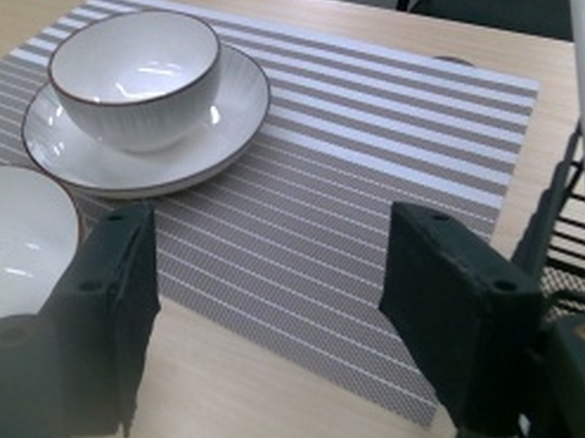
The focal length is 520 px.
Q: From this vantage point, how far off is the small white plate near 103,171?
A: 36.4 cm
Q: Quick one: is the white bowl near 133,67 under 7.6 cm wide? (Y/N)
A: N
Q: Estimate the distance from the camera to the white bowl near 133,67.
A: 38.4 cm
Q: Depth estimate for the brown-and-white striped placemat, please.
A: 38.0 cm
